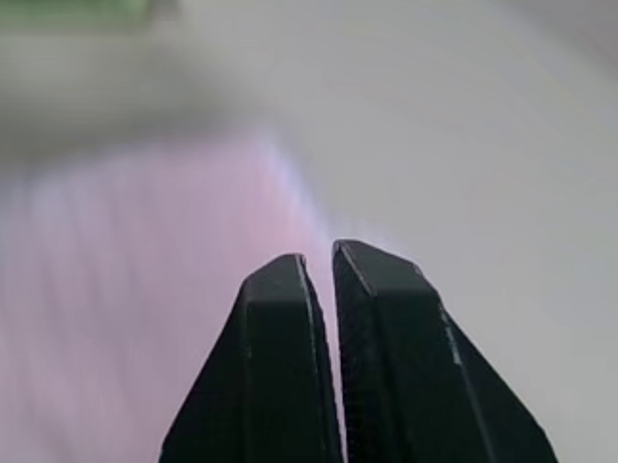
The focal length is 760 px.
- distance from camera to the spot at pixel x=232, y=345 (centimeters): 7.6
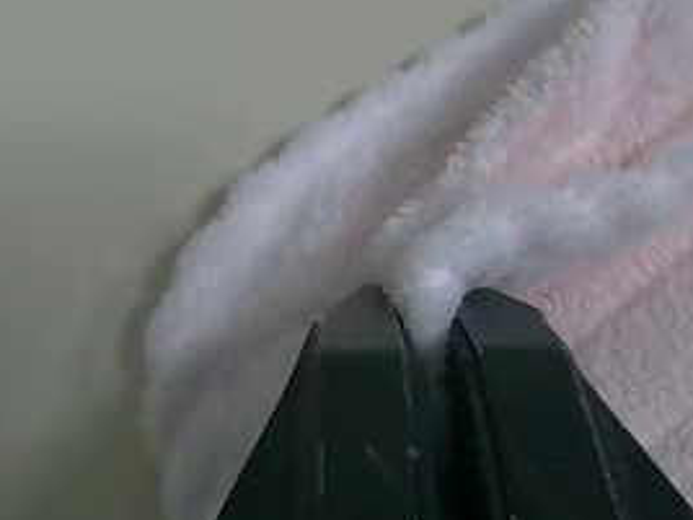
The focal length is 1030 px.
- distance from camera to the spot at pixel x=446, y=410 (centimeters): 8.0
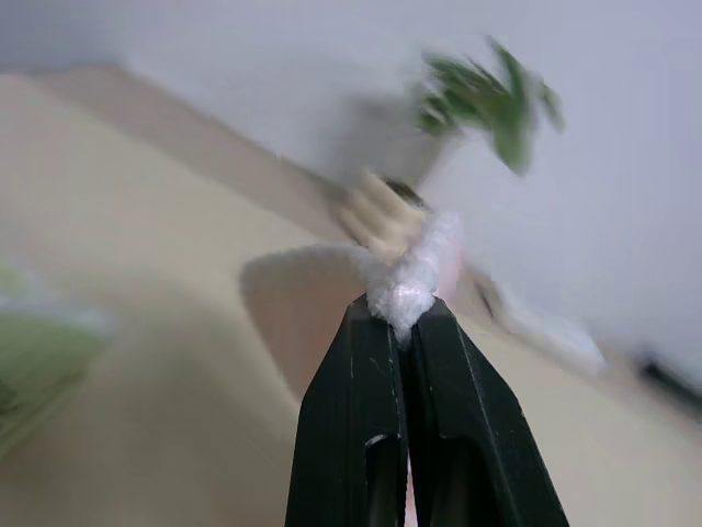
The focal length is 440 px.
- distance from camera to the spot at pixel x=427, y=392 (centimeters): 6.4
